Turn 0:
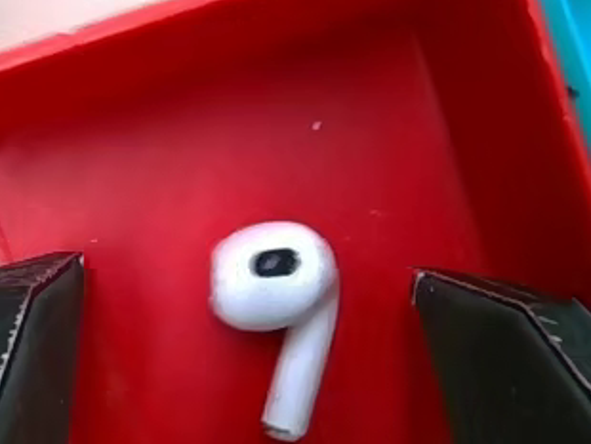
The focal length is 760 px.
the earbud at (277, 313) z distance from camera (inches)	3.9
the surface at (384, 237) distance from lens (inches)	4.3
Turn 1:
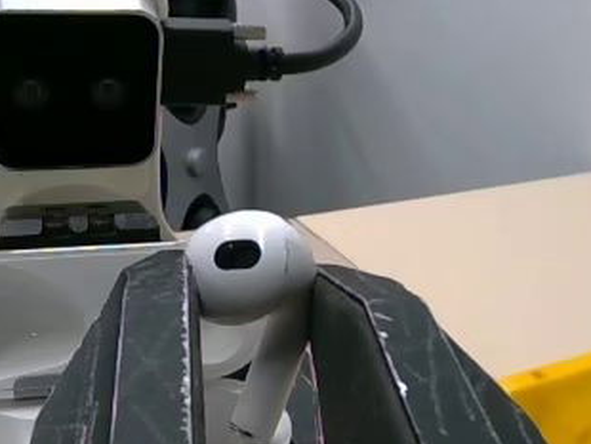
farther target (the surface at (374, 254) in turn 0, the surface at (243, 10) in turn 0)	surface at (374, 254) in turn 0
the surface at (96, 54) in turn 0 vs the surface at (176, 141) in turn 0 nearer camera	surface at (96, 54) in turn 0
